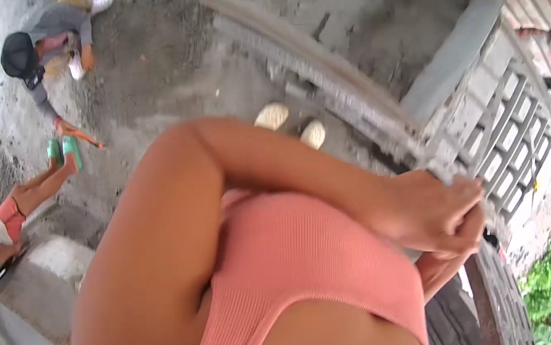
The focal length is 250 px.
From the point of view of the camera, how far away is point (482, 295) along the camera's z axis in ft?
0.958

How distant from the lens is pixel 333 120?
4.265 ft

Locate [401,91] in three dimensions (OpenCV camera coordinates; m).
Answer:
(0.248, -0.173, 0.454)

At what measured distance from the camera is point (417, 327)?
0.650 feet

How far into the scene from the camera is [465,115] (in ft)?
1.568

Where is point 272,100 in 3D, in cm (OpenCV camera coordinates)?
(-2.1, -35.8, 122.2)

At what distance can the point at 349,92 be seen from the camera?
45.2cm

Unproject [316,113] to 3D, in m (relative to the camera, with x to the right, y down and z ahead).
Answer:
(0.203, -0.307, 1.271)

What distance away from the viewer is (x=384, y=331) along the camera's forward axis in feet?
0.546

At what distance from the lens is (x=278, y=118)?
4.034ft

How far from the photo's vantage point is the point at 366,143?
4.324ft

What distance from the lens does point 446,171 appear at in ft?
1.686
